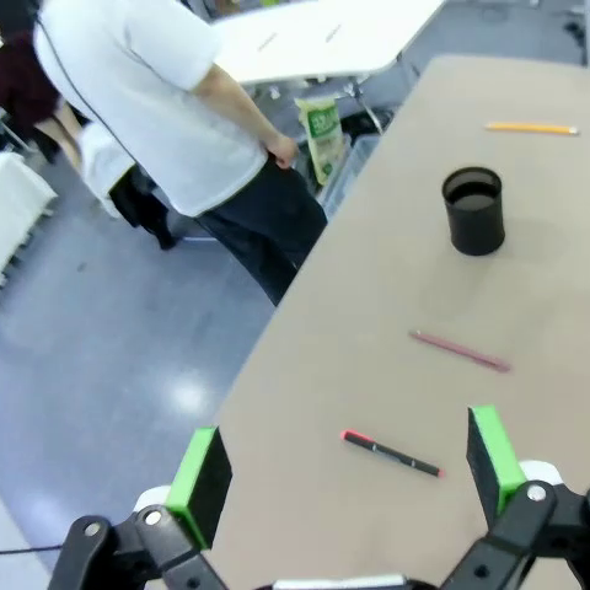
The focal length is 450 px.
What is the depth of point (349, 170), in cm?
207.4
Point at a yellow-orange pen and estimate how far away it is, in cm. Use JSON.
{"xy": [527, 128], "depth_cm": 72.3}
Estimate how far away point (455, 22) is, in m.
2.822
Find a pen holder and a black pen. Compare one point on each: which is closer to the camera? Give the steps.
Pen holder: pixel (470, 189), depth: about 60.6 cm
Black pen: pixel (353, 436), depth: about 53.8 cm
Comparison: 53.8 < 60.6
Closer: black pen
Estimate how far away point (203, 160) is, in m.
1.004
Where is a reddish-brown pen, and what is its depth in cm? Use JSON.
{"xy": [494, 363], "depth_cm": 53.2}
